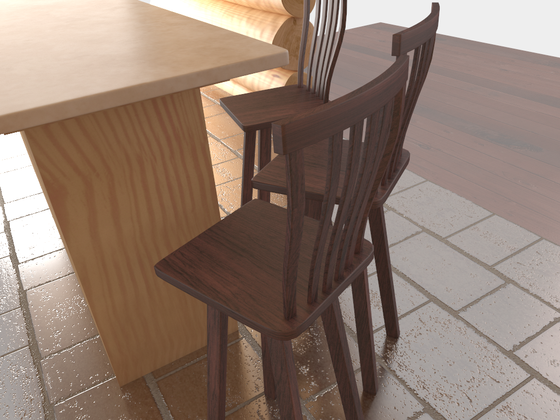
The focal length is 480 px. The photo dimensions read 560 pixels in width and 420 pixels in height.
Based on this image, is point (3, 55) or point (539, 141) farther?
point (539, 141)

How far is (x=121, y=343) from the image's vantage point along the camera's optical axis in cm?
186

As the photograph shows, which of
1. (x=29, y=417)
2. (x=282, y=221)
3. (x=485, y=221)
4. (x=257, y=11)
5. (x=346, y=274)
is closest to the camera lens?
(x=346, y=274)

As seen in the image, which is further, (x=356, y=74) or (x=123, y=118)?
(x=356, y=74)

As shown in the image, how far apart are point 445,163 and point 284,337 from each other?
269 centimetres

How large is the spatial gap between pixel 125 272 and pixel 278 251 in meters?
0.76

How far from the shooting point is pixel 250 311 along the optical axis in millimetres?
1039

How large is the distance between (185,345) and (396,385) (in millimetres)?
868

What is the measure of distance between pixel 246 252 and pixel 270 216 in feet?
0.57

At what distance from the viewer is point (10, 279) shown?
8.50 ft

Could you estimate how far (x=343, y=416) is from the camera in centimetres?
176

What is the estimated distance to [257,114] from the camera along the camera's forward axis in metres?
2.03

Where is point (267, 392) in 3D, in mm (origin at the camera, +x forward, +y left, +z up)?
(1846, 47, -696)

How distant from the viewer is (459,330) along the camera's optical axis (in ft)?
6.81

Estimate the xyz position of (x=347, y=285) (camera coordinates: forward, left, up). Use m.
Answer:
(1.12, -0.16, -0.17)

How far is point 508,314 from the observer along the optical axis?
213 centimetres

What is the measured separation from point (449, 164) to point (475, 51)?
301 cm

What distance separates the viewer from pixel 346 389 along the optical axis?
1.45 metres

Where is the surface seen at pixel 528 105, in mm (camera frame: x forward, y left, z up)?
(4141, -2123, 890)

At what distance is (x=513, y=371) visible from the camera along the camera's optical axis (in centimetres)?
188

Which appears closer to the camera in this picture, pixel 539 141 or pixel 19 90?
pixel 19 90

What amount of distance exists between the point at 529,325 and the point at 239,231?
1.47 m

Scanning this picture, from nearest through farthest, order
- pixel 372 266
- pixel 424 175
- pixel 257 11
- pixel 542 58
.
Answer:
1. pixel 372 266
2. pixel 424 175
3. pixel 257 11
4. pixel 542 58
